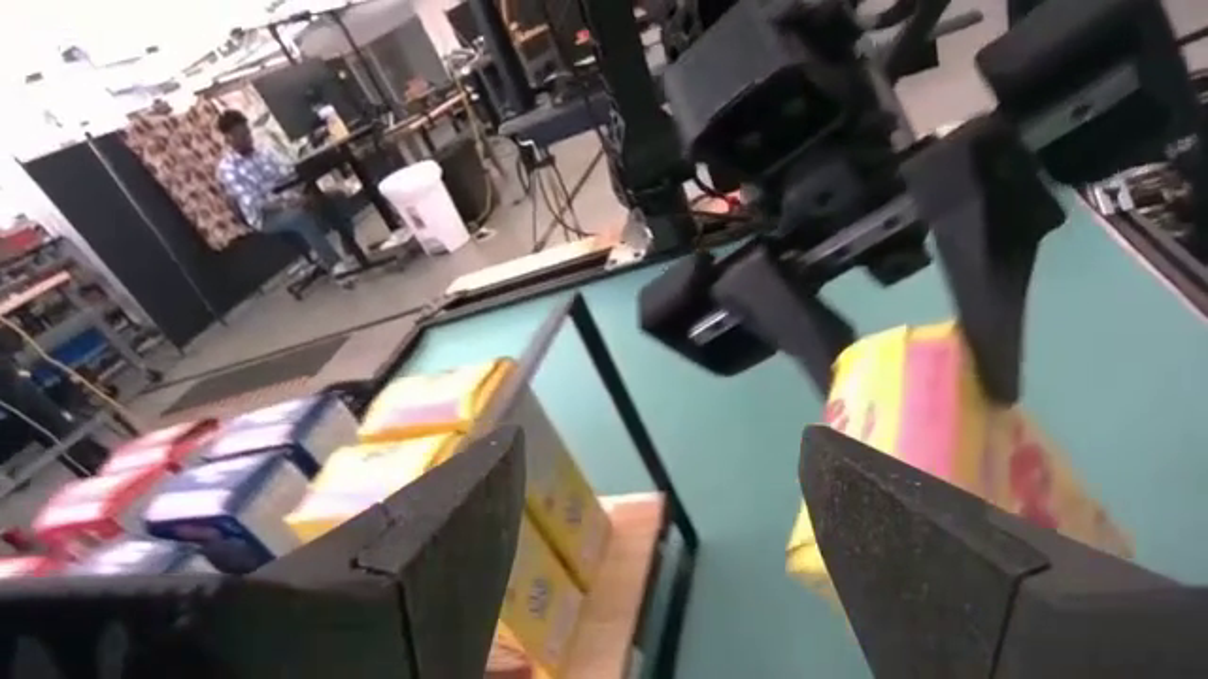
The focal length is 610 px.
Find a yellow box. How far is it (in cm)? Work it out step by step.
Pixel: (370, 470)
Endpoints: (288, 516), (423, 438)
Size in pixels = sqrt((423 - 288)**2 + (516 - 438)**2) = 156 px
Real size ~ 6.4 cm
Distance from the camera = focal length * real size / size in pixels = 610 * 6.4 / 156 = 25.0 cm
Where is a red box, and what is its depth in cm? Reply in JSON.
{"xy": [89, 512], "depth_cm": 33.2}
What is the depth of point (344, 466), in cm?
25.3
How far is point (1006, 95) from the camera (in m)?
0.182
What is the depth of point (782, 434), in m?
0.410
